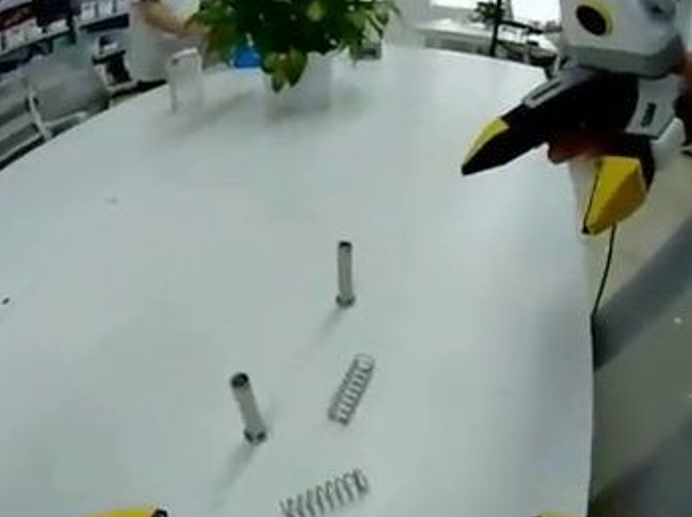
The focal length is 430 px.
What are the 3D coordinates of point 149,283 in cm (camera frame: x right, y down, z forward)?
(-19.2, 1.9, 38.5)

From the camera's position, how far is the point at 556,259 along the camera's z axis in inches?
16.15

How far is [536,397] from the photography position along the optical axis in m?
0.27

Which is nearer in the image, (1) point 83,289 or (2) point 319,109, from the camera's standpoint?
(1) point 83,289

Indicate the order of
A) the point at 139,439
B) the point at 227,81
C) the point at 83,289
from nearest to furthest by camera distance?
the point at 139,439
the point at 83,289
the point at 227,81

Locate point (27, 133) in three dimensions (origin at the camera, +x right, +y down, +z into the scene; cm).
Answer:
(-209.7, -93.2, 216.3)

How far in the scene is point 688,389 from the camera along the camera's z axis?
242 mm

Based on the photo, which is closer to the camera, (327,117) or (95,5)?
(327,117)

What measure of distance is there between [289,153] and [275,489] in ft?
1.68

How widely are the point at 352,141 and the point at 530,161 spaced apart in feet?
0.95

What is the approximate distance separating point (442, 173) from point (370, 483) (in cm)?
44.7

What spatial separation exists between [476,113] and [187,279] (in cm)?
70.3

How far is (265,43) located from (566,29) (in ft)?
1.93

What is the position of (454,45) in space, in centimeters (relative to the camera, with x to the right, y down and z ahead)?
(84.0, -174.9, 304.6)

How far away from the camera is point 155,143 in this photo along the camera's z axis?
0.73 metres

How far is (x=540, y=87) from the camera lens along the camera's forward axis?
0.27 metres

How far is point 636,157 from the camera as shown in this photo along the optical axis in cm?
17.3

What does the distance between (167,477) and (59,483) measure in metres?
0.09

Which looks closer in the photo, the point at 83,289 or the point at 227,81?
the point at 83,289

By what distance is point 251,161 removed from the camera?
0.61m

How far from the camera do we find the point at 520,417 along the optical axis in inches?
10.19

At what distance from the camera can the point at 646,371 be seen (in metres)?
0.28

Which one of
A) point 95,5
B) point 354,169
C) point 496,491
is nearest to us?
point 496,491
